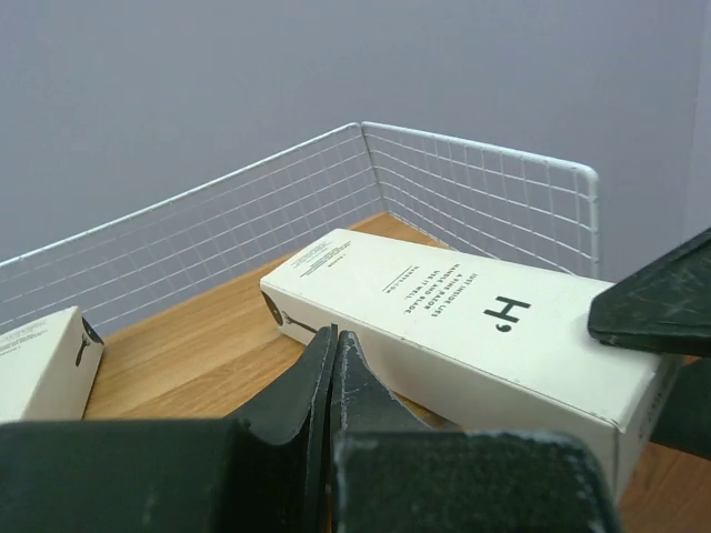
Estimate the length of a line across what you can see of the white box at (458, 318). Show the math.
Actual size ≈ 15.6 cm
Edges: (307, 248), (658, 411)
Size in pixels = sqrt((658 - 307)^2 + (411 - 248)^2) = 387 px
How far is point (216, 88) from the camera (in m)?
0.32
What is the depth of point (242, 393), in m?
0.20
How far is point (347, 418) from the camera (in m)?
0.08
